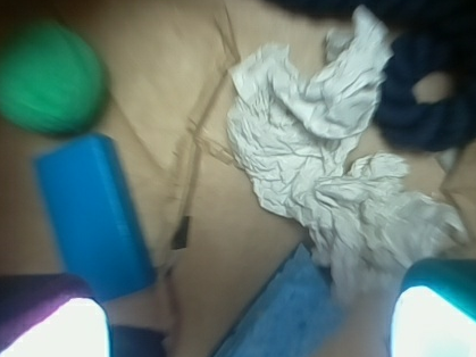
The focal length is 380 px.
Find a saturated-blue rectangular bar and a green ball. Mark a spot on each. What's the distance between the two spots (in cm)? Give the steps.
Saturated-blue rectangular bar: pixel (92, 213), depth ≈ 14.0 cm
Green ball: pixel (44, 77), depth ≈ 12.5 cm
Offset in the image plane ≈ 4.9 cm
Depth offset = 14.0 - 12.5 = 1.5 cm
Total distance = √(offset in the image plane² + depth offset²) = √(4.9² + 1.5²) = 5.1 cm
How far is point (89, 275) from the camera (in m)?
0.138
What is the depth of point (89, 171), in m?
0.141
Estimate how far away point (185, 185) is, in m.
0.155
